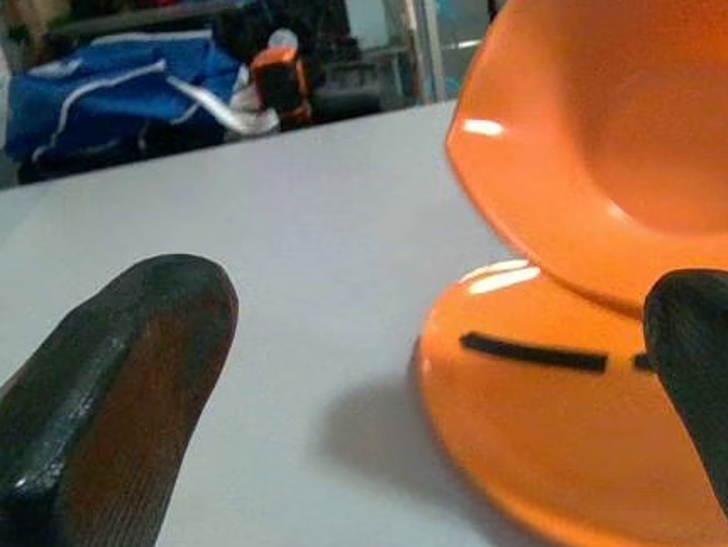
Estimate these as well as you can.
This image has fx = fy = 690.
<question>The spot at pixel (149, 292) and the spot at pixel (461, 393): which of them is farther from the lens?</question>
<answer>the spot at pixel (461, 393)</answer>
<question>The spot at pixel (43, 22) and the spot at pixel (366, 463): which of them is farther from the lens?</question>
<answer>the spot at pixel (43, 22)</answer>
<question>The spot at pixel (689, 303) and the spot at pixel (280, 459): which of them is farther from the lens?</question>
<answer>the spot at pixel (280, 459)</answer>
